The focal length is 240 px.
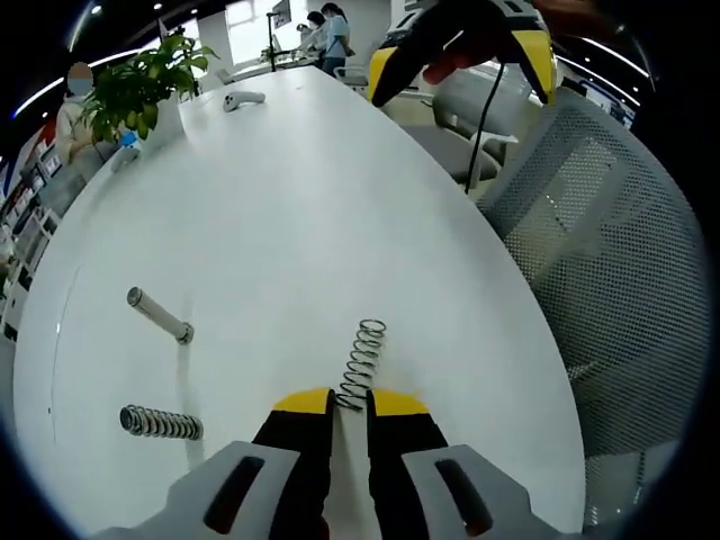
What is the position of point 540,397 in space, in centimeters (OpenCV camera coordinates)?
(12.7, 8.0, 10.9)

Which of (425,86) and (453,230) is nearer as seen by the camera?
(453,230)

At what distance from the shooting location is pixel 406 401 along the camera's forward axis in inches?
3.45

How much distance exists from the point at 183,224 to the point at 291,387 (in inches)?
8.22

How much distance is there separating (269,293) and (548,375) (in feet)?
0.690

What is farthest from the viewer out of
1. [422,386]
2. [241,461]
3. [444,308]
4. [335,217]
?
[335,217]

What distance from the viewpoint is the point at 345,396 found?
0.396 feet

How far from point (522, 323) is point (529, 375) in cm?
3.9

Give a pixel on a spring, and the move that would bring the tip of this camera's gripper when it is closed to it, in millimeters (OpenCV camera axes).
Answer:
(362, 360), offset (2, -12, 17)

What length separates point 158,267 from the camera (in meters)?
0.175

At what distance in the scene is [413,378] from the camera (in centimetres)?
12.6

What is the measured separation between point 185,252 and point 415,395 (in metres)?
0.223

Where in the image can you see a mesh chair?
(608,225)

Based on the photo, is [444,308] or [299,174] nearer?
[444,308]

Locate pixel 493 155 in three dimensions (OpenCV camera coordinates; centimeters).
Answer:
(62.2, -55.4, 82.4)

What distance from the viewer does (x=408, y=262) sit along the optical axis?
17.0 cm

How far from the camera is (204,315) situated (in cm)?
14.8

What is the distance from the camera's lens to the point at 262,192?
223mm

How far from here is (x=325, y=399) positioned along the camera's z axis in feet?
0.317
